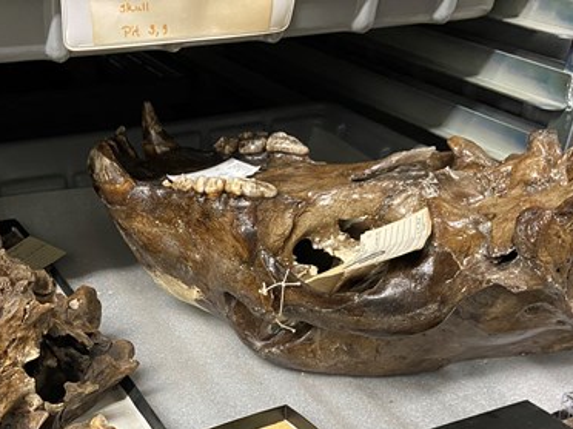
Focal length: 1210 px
Prompt: From end to end, how long is the small label tag on skull at (378, 249), in cm?
Response: 7.6 cm

Prompt: For this image, determine the depth of the small label tag on skull at (378, 249). Give it in cm.
Response: 67.3 cm

